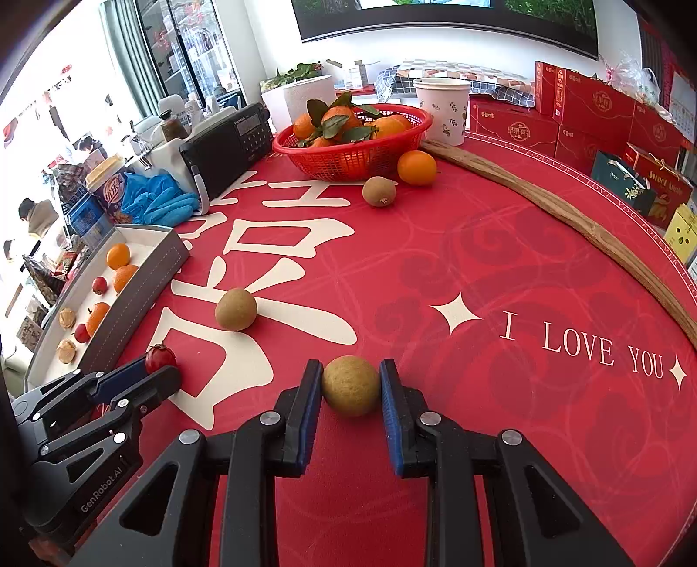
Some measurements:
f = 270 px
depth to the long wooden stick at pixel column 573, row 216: 163 mm
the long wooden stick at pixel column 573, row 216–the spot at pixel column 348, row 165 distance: 205 mm
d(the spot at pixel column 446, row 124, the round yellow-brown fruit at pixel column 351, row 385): 307 mm
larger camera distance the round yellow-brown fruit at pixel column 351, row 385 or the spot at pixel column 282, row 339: the spot at pixel column 282, row 339
